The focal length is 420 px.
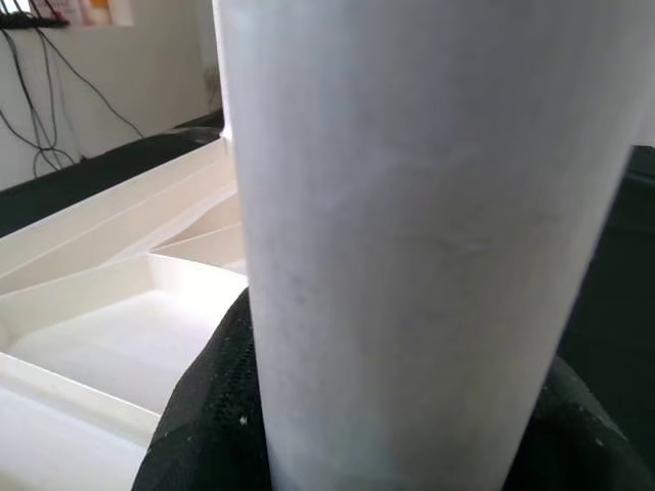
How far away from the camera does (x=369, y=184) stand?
0.151 ft

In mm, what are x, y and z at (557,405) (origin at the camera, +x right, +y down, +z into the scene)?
(35, 25, 62)

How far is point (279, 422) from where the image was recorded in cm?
5.8

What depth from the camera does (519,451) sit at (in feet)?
0.202

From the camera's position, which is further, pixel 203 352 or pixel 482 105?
pixel 203 352

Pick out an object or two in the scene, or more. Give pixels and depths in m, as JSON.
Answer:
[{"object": "leg", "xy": [409, 235], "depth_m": 0.048}]

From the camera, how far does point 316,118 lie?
45mm

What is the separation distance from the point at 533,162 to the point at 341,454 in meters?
0.044

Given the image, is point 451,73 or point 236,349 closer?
point 451,73

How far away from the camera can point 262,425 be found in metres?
0.061

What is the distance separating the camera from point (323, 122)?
44 millimetres

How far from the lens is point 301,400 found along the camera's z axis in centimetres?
5.4

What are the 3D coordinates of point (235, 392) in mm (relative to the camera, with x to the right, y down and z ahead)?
(-13, 22, 60)

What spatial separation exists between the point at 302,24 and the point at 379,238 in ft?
0.080

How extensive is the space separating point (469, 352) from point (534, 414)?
18 millimetres

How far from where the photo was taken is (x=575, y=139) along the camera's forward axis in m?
0.045

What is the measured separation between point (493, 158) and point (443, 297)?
0.018 m
